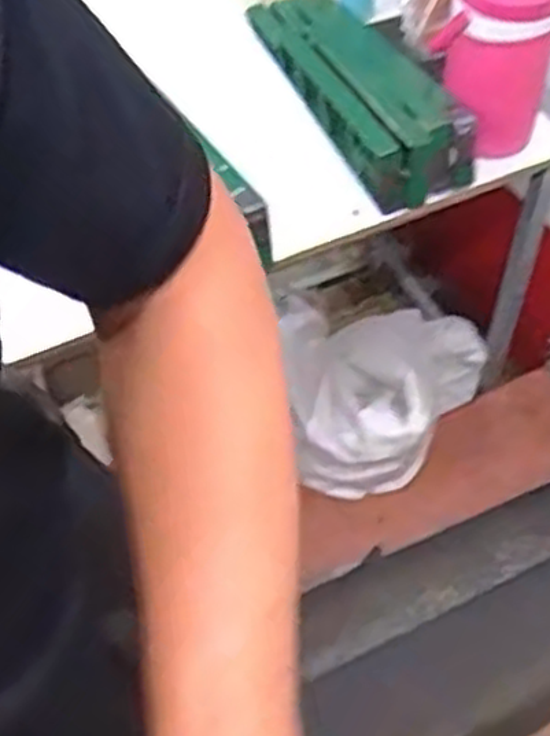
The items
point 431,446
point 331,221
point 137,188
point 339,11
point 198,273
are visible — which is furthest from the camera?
point 431,446

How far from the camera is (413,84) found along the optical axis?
3.927ft

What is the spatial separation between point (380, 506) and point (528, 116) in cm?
78.3

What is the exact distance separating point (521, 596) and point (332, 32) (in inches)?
38.67

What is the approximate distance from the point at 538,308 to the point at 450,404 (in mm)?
257

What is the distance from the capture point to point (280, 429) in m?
0.40

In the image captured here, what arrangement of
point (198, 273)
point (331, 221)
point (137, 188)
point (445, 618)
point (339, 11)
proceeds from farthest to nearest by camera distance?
point (445, 618), point (339, 11), point (331, 221), point (198, 273), point (137, 188)

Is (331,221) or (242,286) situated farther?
(331,221)

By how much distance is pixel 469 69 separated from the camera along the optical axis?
122.2 centimetres

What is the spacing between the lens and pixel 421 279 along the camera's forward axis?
192.5cm

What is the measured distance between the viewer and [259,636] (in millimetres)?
365

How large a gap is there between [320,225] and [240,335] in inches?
34.32

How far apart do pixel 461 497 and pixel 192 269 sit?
1387mm

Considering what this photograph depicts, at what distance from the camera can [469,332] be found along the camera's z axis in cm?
177.4

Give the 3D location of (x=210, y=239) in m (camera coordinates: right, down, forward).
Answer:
(-0.028, -0.056, 0.394)

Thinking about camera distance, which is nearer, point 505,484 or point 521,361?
point 505,484

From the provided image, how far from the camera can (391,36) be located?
4.463 feet

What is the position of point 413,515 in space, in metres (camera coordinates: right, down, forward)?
(0.252, 0.264, 1.675)

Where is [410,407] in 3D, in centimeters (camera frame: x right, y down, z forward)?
(22.4, 6.3, 150.4)

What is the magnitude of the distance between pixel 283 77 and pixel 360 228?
35.4 centimetres

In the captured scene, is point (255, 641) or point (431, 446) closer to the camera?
point (255, 641)

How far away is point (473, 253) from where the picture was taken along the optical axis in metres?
1.79

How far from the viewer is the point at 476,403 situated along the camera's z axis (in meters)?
1.76
